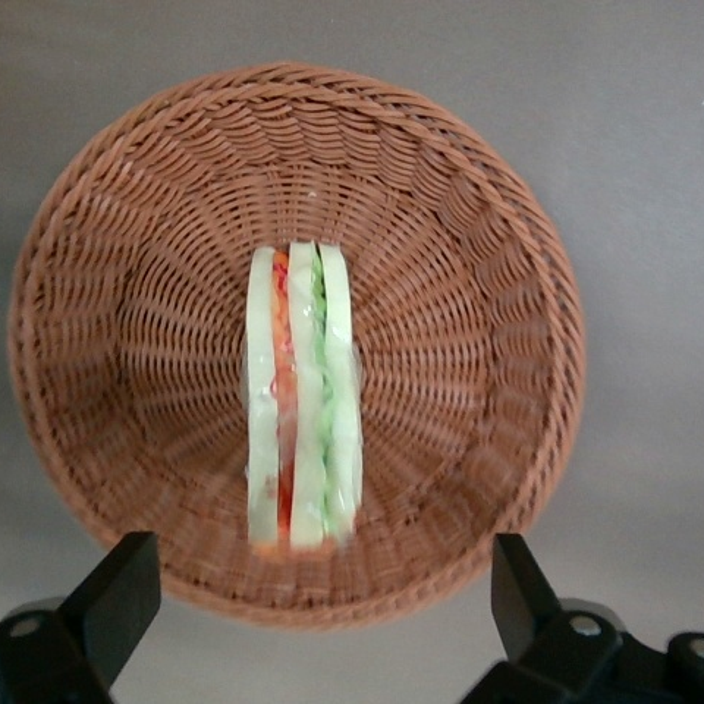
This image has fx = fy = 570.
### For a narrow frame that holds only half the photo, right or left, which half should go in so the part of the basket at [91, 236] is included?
left

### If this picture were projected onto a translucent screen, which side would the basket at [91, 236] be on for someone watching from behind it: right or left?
right

